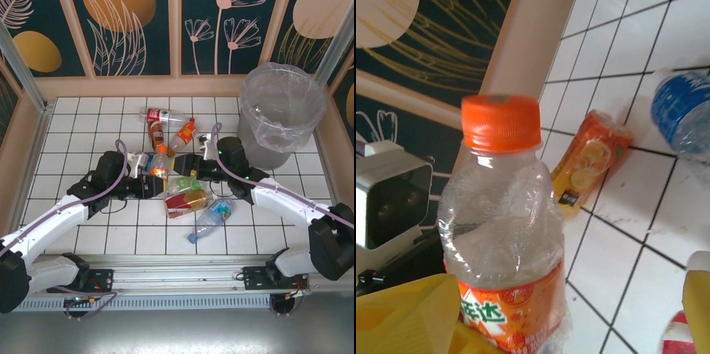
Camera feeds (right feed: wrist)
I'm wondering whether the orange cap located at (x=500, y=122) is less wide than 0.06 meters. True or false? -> true
